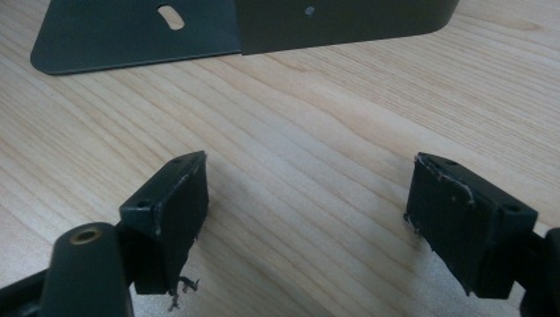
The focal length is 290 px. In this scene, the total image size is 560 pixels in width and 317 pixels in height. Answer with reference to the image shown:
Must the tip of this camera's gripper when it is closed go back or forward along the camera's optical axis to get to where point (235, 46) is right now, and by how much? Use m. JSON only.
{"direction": "forward", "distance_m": 0.029}

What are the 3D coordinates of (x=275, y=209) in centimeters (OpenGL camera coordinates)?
(-0.2, -1.9, -10.4)

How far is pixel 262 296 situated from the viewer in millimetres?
90

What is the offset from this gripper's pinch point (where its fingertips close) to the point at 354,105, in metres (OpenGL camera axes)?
(0.024, 0.030, -0.014)

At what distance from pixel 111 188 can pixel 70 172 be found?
1.9 cm

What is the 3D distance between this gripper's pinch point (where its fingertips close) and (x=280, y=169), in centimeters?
0.9

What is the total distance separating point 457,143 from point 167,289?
11.7 cm

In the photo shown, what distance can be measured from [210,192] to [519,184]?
0.117m

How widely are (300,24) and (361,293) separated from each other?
0.113 m

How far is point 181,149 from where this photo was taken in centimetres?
11.6

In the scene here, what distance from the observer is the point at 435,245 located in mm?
76

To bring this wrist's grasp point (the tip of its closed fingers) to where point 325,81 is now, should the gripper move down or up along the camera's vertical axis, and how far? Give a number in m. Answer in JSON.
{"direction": "up", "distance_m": 0.042}

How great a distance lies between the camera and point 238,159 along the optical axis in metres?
0.114

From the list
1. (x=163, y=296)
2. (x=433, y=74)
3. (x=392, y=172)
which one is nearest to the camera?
(x=163, y=296)

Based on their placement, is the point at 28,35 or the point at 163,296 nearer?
the point at 163,296

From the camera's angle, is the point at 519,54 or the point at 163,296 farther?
the point at 519,54

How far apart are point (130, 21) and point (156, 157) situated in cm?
8.8

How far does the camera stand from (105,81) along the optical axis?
134 millimetres

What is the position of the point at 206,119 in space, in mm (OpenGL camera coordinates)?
(-31, 17, -123)

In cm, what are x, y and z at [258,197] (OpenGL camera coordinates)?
(-0.8, -1.5, -10.6)

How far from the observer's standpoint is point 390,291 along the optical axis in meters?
0.091

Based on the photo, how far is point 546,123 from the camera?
0.397 ft

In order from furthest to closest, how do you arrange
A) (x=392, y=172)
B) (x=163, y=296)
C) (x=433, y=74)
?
(x=433, y=74) > (x=392, y=172) > (x=163, y=296)

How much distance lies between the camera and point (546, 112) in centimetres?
12.4

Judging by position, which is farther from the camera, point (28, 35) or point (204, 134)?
point (28, 35)

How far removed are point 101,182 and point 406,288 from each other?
0.377 feet

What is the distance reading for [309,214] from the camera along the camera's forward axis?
10.3 cm
